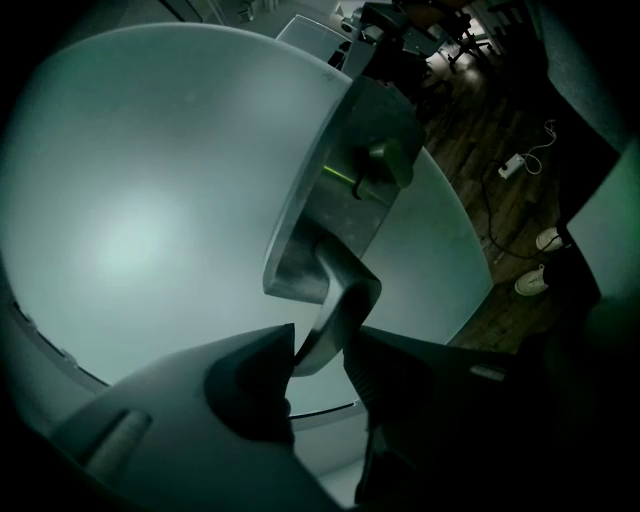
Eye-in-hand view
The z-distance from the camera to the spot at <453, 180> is 84.2 centimetres.
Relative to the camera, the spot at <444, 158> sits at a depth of 91.4 centimetres.
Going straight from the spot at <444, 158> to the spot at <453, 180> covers 25.3 centimetres.
